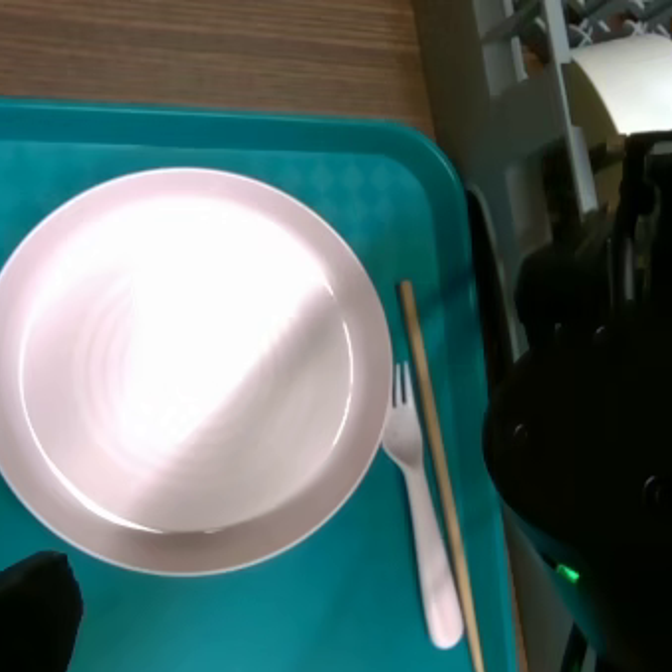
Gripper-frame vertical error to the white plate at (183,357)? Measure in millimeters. down by 63
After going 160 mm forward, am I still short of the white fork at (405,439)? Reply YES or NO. YES
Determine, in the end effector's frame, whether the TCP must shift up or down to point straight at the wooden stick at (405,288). down
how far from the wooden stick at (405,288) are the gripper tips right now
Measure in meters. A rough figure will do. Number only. 0.27
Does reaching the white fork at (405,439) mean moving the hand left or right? right
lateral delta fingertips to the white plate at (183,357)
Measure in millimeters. left by 97
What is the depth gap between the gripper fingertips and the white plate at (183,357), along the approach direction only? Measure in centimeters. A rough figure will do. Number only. 20
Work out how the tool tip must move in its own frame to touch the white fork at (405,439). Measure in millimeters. right by 10, then down by 120, then forward by 222
